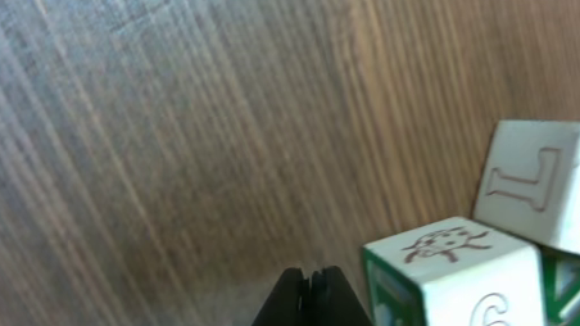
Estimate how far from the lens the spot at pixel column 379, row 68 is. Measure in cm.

Somewhere near 10.7 centimeters.

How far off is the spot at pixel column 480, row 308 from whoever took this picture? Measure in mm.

Estimated at 87 millimeters.

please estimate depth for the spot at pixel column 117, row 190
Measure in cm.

Maybe 9.4 centimeters.

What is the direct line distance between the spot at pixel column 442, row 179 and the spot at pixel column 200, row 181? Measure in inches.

Looks like 2.6 inches.

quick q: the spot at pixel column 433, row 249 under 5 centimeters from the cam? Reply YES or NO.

NO

